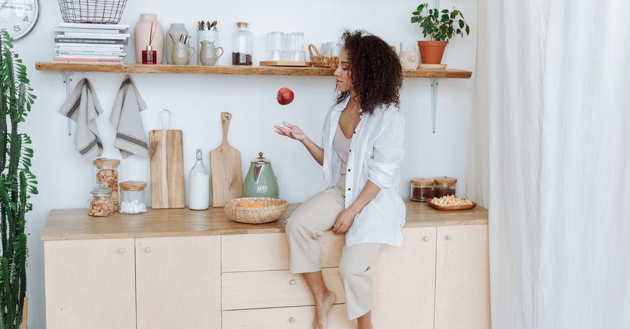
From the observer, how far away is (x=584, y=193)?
88.2 inches

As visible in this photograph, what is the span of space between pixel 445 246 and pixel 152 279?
4.42 feet

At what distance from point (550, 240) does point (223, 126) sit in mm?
1630

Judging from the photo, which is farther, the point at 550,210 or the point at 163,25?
the point at 163,25

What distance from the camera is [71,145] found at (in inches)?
113

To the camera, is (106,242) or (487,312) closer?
(106,242)

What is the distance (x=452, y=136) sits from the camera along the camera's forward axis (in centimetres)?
332

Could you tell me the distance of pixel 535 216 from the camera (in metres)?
2.48

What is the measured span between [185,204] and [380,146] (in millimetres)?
1098

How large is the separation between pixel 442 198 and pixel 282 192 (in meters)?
0.85

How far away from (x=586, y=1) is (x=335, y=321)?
1.69 metres

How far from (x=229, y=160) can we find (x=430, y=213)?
3.46 ft

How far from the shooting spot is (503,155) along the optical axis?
2729 mm

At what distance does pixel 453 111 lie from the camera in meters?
3.30

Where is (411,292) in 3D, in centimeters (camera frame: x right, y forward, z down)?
(45, 275, 60)

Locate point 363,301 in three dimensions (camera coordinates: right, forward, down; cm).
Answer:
(21, 249, 59)

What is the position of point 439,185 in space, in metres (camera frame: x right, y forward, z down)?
(0.68, 3.19, 0.11)

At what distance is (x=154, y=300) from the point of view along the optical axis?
2494mm

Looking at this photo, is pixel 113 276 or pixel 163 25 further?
pixel 163 25

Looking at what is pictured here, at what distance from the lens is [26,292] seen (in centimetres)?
283

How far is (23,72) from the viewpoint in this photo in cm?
239
